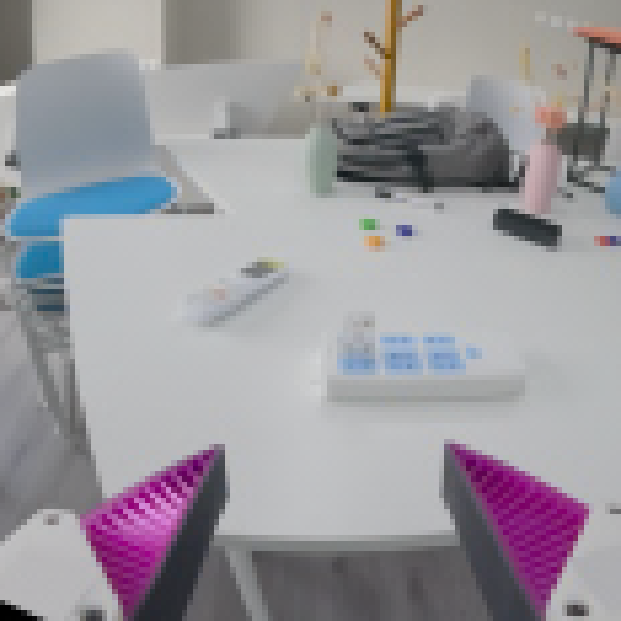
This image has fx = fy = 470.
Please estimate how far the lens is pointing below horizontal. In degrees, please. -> 34 deg
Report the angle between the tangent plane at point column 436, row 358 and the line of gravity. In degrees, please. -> 89 deg
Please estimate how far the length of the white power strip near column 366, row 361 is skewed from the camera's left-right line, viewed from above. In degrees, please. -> 2 deg
